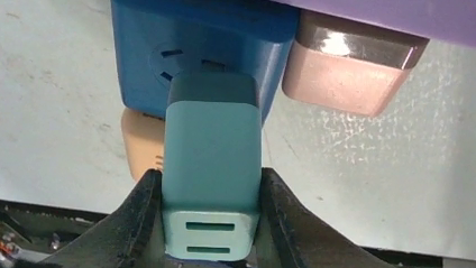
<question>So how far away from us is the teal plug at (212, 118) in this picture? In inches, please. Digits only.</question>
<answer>5.2</answer>
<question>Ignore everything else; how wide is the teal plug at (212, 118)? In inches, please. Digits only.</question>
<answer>1.0</answer>
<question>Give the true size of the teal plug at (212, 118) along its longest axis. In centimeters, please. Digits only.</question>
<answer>5.4</answer>
